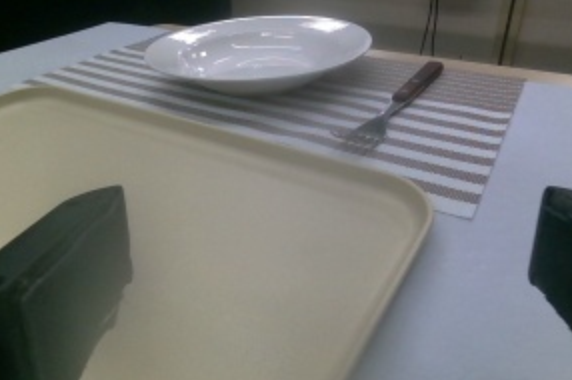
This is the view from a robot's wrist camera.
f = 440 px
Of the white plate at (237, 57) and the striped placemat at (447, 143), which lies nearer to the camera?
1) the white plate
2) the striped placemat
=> 2) the striped placemat
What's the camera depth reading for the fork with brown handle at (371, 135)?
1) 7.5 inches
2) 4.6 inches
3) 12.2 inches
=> 3) 12.2 inches
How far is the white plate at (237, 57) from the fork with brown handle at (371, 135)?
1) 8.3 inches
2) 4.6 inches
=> 1) 8.3 inches
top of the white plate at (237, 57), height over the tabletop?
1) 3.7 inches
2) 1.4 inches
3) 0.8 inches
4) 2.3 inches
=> 2) 1.4 inches
